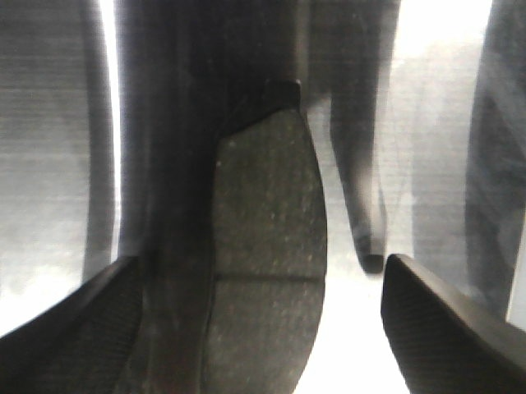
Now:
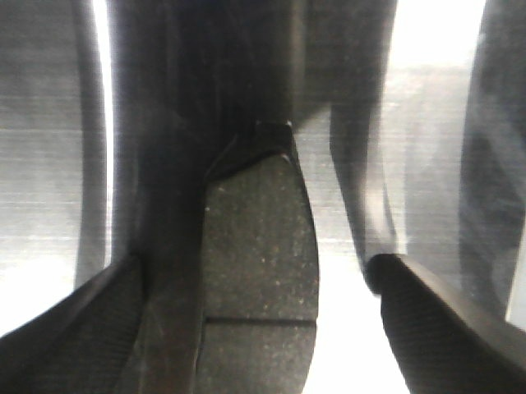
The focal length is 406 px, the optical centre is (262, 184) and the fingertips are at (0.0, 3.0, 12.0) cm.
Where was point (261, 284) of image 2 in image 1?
[271, 239]
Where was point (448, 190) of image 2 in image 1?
[454, 150]
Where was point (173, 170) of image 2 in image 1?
[183, 130]
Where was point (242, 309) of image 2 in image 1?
[252, 266]
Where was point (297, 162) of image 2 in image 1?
[306, 121]
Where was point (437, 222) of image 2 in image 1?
[443, 182]
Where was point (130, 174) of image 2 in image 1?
[139, 134]
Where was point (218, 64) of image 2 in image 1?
[228, 23]
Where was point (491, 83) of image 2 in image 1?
[495, 40]
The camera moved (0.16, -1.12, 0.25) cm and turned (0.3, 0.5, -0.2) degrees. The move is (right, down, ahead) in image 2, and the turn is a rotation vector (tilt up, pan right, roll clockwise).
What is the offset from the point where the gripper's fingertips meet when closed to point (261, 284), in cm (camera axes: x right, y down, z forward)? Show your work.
Same point in image 1: (271, 239)
Lens distortion: small
Without the rotation = (271, 239) rotated by (-0.3, -0.5, 0.2) degrees = (267, 241)
Parallax in y = 241 - 284 = -43 px
Pixels from centre = 241 - 184 = 57 px
Depth = (focal length * move down - pixels from centre * move ahead) / parallax = (406 * (-1.12) - 57 * 0.25) / (-43) = (-454.72 - 14.25) / (-43) = -468.97 / (-43) = 10.9 cm
Right of the camera = (x - centre x) * depth / focal length = (261 - 262) * 10.9 / 406 = 0.0 cm
Down from the camera = (y - centre y) * depth / focal length = (284 - 184) * 10.9 / 406 = 2.7 cm
Offset = (right, down, depth) - fingertips = (0.0, 2.7, 10.9) - (0.0, 3.0, 12.0) = (0.0, -0.3, -1.1) cm
If I closed now, would that point be between the fingertips? yes
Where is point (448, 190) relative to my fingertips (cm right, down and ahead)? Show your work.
Same point in image 1: (454, 150)
Lens distortion: small
Without the rotation = (454, 150) rotated by (-0.3, -0.5, 0.2) degrees = (450, 153)
Parallax in y = 153 - 190 = -37 px
Pixels from centre = 153 - 184 = -31 px
Depth = (focal length * move down - pixels from centre * move ahead) / parallax = (406 * (-1.12) - (-31) * 0.25) / (-37) = (-454.72 - (-7.75)) / (-37) = -446.97 / (-37) = 12.1 cm
Right of the camera = (x - centre x) * depth / focal length = (448 - 262) * 12.1 / 406 = 5.5 cm
Down from the camera = (y - centre y) * depth / focal length = (190 - 184) * 12.1 / 406 = 0.2 cm
Offset = (right, down, depth) - fingertips = (5.5, 0.2, 12.1) - (0.0, 3.0, 12.0) = (5.5, -2.8, 0.1) cm
If I closed now, would that point be between the fingertips? no
